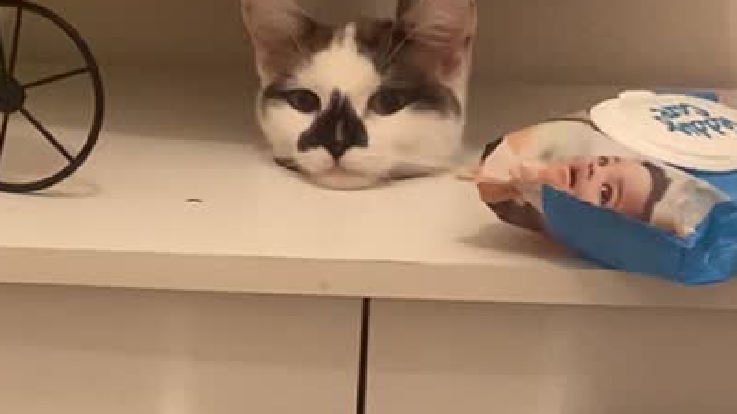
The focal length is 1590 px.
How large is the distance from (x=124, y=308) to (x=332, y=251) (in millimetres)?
113

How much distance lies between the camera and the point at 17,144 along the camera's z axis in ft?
3.17

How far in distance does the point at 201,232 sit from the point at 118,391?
0.31ft

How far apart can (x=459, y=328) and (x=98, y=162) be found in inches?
10.1

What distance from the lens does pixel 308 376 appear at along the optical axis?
83 cm

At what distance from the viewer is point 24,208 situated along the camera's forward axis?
2.78 ft

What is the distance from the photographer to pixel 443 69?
918 mm

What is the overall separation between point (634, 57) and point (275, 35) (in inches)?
17.0

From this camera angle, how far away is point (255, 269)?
79 centimetres

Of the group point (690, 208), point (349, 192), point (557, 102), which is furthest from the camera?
point (557, 102)

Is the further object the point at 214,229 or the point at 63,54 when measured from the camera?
the point at 63,54

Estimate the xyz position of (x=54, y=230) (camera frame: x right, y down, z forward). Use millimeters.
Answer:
(-161, 12, 813)

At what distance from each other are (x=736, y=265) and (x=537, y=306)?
10cm

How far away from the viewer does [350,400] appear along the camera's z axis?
32.6 inches

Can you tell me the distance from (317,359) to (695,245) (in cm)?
20

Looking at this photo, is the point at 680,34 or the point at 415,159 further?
the point at 680,34

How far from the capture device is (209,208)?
863 millimetres

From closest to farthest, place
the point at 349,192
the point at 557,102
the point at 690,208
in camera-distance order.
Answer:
the point at 690,208, the point at 349,192, the point at 557,102

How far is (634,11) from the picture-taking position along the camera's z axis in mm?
1256

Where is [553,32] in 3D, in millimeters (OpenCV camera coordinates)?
(146, -138, 1255)

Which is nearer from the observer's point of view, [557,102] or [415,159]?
[415,159]

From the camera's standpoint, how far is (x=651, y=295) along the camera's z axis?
31.7 inches

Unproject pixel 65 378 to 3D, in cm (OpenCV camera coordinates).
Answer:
(-16, 9, 83)
